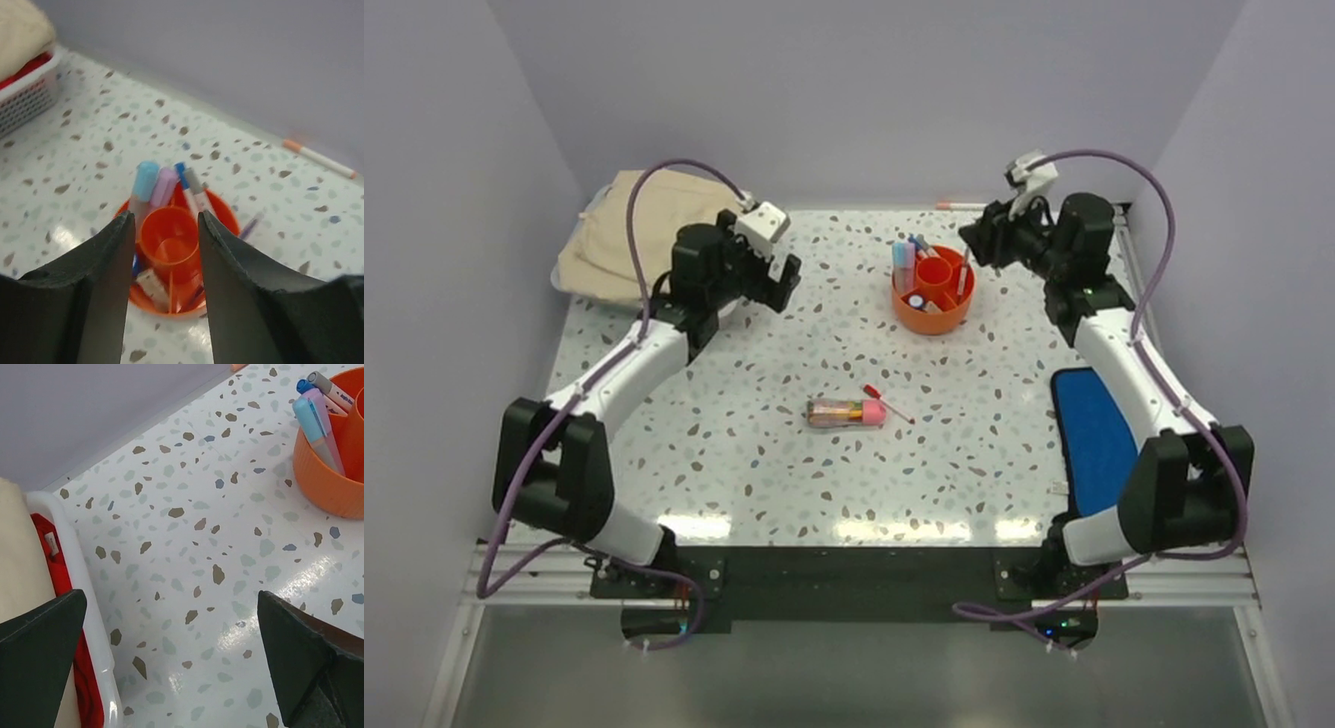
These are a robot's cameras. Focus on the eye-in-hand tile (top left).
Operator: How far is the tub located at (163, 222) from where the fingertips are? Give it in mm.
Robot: The fingertips are 186 millimeters from the tub located at (163, 222).
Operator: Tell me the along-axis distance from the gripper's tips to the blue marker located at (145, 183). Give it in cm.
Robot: About 13.5 centimeters along the axis.
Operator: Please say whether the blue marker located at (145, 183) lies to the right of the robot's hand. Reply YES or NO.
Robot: NO
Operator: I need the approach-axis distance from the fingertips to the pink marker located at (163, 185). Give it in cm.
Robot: 13.5 centimeters in the pointing direction.
